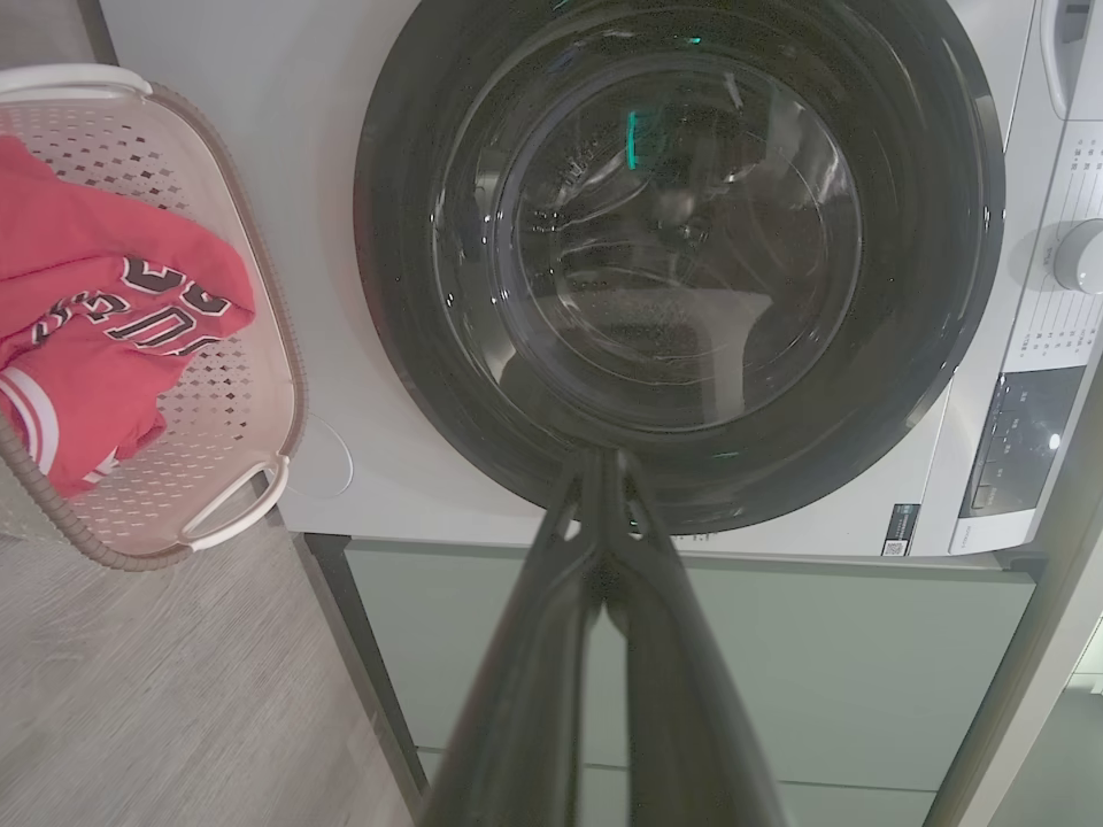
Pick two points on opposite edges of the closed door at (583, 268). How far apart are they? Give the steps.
Actual size ≈ 48.9 cm
Opposite edges: (361, 268), (995, 268)
Apparent size = 995 - 361 = 634 px
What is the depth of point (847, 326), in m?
0.465
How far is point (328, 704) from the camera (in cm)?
80.5
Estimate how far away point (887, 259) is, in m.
0.431
